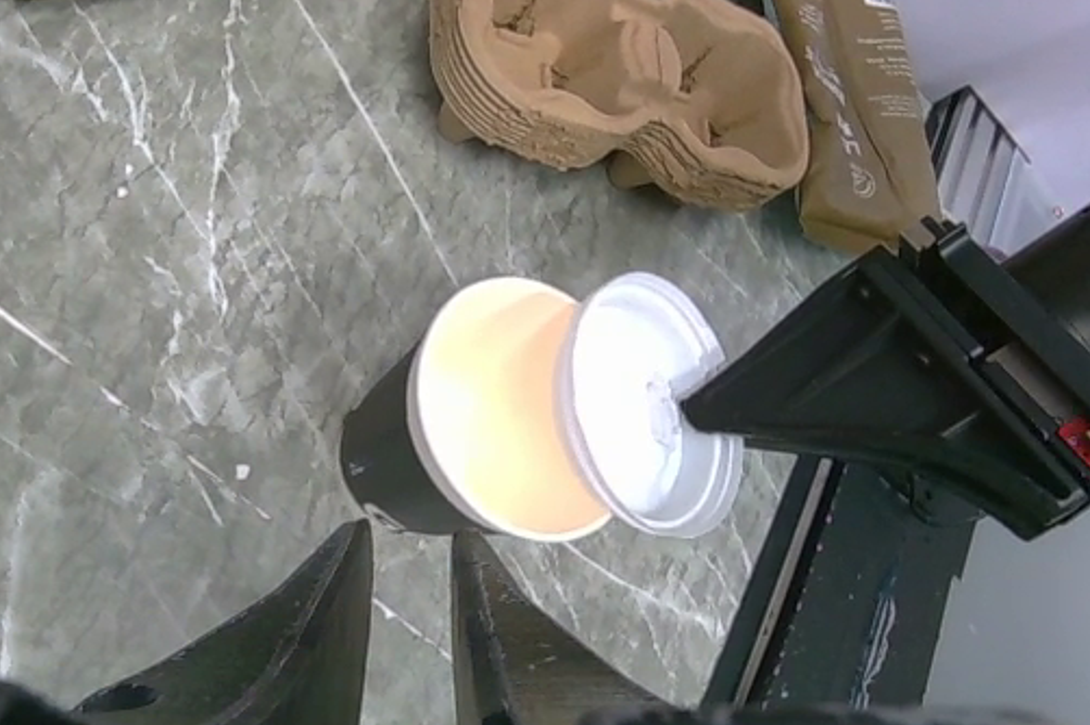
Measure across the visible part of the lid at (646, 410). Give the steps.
Actual size ≈ 8.7 cm
Edge pixels: (620, 278), (671, 535)
Size in pixels = √((671 − 620)² + (535 − 278)²) = 262 px
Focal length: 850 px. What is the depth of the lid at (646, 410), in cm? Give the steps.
Distance = focal length × actual size / size in pixels = 850 × 8.7 / 262 = 28.2 cm
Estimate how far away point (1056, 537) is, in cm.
62.9
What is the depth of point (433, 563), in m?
0.37
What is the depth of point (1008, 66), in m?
0.68
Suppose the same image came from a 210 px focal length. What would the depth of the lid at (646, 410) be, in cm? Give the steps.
Distance = focal length × actual size / size in pixels = 210 × 8.7 / 262 = 7.0 cm
